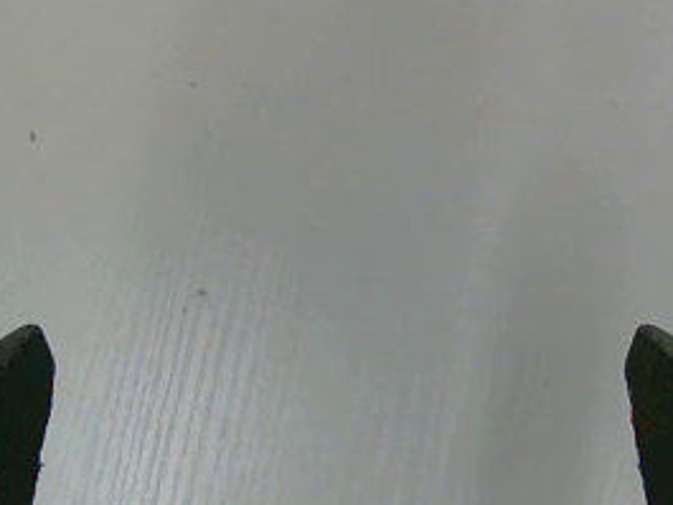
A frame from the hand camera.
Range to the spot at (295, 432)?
The spot at (295, 432) sits about 0.309 m away.
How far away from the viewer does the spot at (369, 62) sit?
Somewhere near 0.327 m.
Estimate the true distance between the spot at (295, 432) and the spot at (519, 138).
approx 0.116 m
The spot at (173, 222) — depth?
Estimated at 0.327 m.
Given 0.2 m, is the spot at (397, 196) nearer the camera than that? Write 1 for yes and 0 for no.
0
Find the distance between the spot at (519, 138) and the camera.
It's about 0.315 m away.
